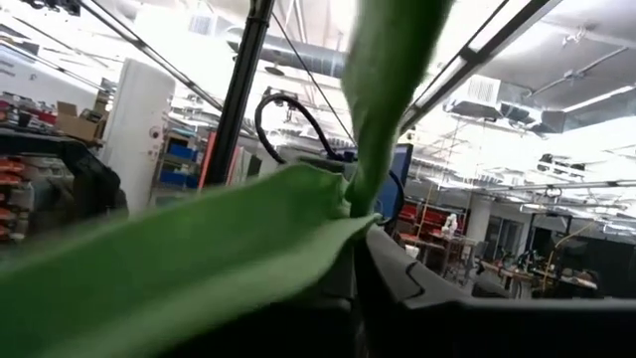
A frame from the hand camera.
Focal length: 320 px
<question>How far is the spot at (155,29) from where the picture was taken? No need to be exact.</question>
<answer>The spot at (155,29) is at a depth of 398 cm.</answer>
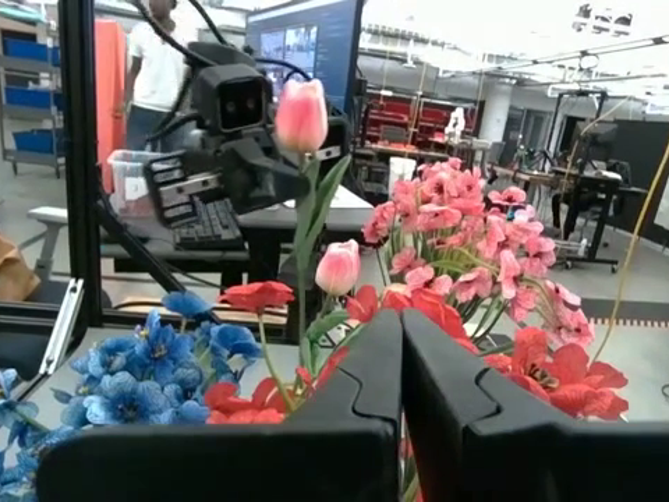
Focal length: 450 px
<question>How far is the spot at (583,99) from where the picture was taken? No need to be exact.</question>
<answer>The spot at (583,99) is at a depth of 504 cm.</answer>
